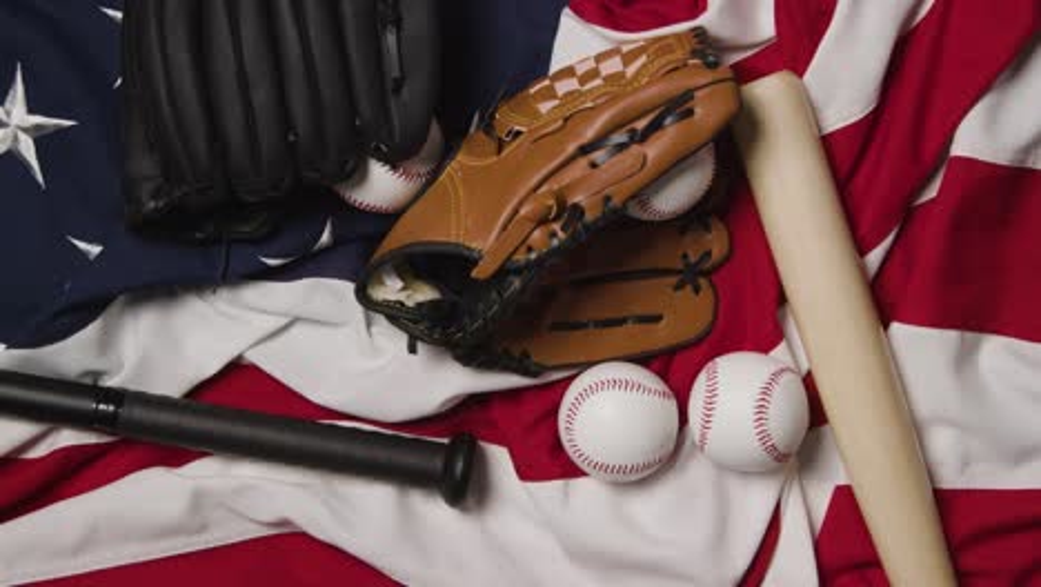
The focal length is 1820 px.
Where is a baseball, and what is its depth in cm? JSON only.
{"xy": [619, 421], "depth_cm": 109.5}
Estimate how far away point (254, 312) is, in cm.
120.5
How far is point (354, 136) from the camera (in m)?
1.125
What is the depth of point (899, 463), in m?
1.101
